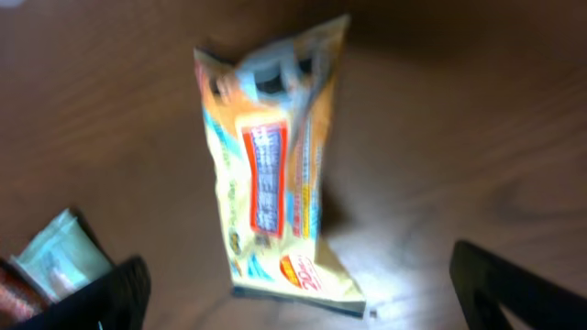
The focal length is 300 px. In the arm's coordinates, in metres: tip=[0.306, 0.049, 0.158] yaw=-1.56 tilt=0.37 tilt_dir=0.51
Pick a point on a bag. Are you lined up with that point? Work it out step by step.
Bag: pixel (274, 174)
Going straight down, the gripper lands at: (319, 203)
Error right in the picture ≈ -0.036 m
Error up in the picture ≈ 0.013 m
Picture right, in the arm's axes = (cos(yaw), sin(yaw)) = (cos(-1.56), sin(-1.56)) = (0.011, -1.000)
Picture up, in the arm's axes = (-sin(yaw), cos(yaw)) = (1.000, 0.011)
Move = error right · picture right + error up · picture up = -0.036 · (0.011, -1.000) + 0.013 · (1.000, 0.011) = (0.013, 0.036) m
New position = tip + move = (0.306, 0.049) + (0.013, 0.036) = (0.319, 0.085) m
Distance to move = √(0.013² + 0.036²) = 0.038 m
Lined up (within 0.02 m)? 0.038 ≥ 0.02, so no
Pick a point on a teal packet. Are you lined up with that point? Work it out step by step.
Teal packet: pixel (55, 261)
Going straight down, the gripper lands at: (319, 203)
Error right in the picture ≈ -0.267 m
Error up in the picture ≈ -0.086 m
Picture right, in the arm's axes = (cos(yaw), sin(yaw)) = (cos(-1.56), sin(-1.56)) = (0.011, -1.000)
Picture up, in the arm's axes = (-sin(yaw), cos(yaw)) = (1.000, 0.011)
Move = error right · picture right + error up · picture up = -0.267 · (0.011, -1.000) + (-0.086) · (1.000, 0.011) = (-0.089, 0.266) m
New position = tip + move = (0.306, 0.049) + (-0.089, 0.266) = (0.217, 0.315) m
Distance to move = √((-0.089)² + 0.266²) = 0.280 m
Lined up (within 0.02 m)? 0.280 ≥ 0.02, so no
